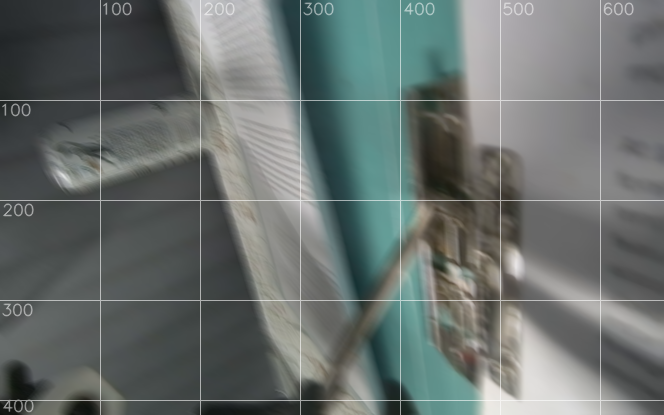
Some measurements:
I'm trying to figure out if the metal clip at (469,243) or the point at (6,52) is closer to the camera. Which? The metal clip at (469,243), by the look of it.
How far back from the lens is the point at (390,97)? It's roughly 10.8 centimeters from the lens.
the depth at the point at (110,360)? Roughly 54.6 centimeters.
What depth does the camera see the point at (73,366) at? About 52.3 centimeters.
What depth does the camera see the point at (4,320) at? It's about 47.2 centimeters away.
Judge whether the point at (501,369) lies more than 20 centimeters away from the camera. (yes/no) no
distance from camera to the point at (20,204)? Its depth is about 44.6 centimeters.
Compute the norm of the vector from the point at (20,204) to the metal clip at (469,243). Approximately 53.0 centimeters.
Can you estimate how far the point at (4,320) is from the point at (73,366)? Looks like 10.1 centimeters.
